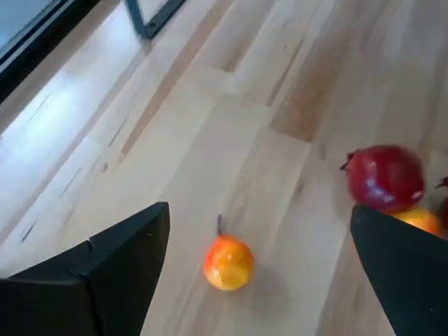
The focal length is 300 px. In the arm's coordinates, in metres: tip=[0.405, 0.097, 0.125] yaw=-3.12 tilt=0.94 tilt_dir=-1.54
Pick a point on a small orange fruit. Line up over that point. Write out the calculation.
Small orange fruit: at (228, 263)
Going straight down, the gripper lands at: (254, 289)
Gap right in the picture: about -0.015 m
Gap up in the picture: about 0.008 m
Picture right, in the arm's axes = (cos(yaw), sin(yaw)) = (cos(-3.12), sin(-3.12)) = (-1.000, -0.022)
Picture up, in the arm's axes = (-sin(yaw), cos(yaw)) = (0.022, -1.000)
Move = gap right * picture right + gap up * picture up = -0.015 * (-1.000, -0.022) + 0.008 * (0.022, -1.000) = (0.015, -0.008) m
New position = tip + move = (0.405, 0.097) + (0.015, -0.008) = (0.420, 0.089) m
Length of the move = sqrt(0.015^2 + (-0.008)^2) = 0.017 m
Lined up to begin with (within 0.02 m)? 0.017 < 0.02, so yes
